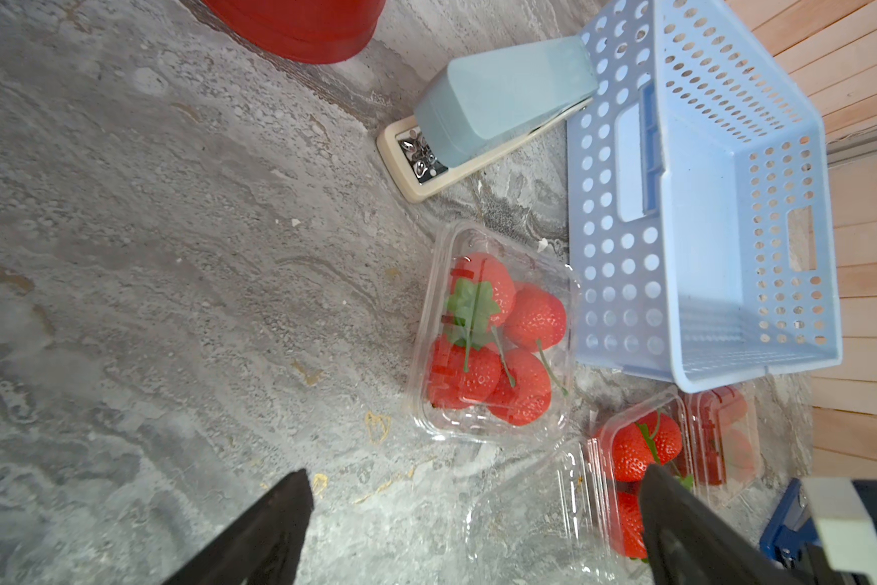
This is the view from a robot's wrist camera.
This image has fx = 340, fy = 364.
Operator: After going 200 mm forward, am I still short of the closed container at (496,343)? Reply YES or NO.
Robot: NO
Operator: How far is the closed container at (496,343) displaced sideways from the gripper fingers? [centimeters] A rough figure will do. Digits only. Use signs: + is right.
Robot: 1
